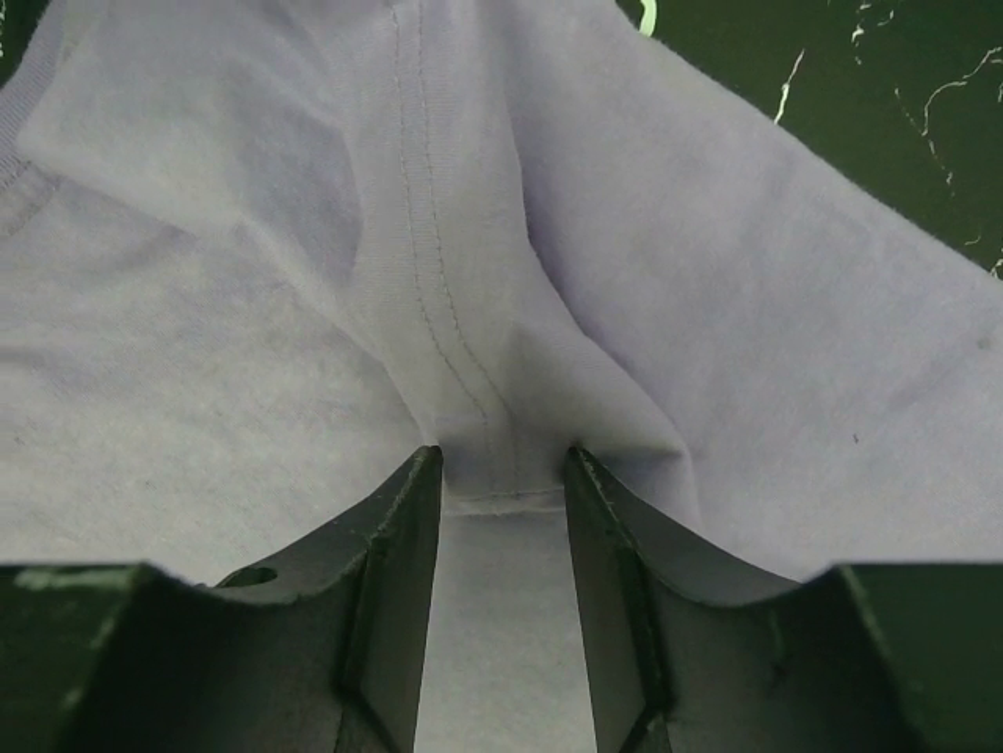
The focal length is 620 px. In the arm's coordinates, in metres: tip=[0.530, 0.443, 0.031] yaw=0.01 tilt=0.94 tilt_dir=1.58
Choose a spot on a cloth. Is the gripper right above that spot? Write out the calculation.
Cloth: at (318, 239)
Going straight down, the gripper lands at: (500, 462)
Offset right in the picture ~ -0.045 m
Offset up in the picture ~ 0.057 m
Picture right, in the arm's axes = (cos(yaw), sin(yaw)) = (cos(0.01), sin(0.01)) = (1.000, 0.010)
Picture up, in the arm's axes = (-sin(yaw), cos(yaw)) = (-0.010, 1.000)
Move = offset right * picture right + offset up * picture up = -0.045 * (1.000, 0.010) + 0.057 * (-0.010, 1.000) = (-0.046, 0.057) m
Target = tip + move = (0.530, 0.443) + (-0.046, 0.057) = (0.484, 0.500) m
Distance to move = sqrt((-0.046)**2 + 0.057**2) = 0.073 m
Lined up (within 0.02 m)? 0.073 >= 0.02, so no
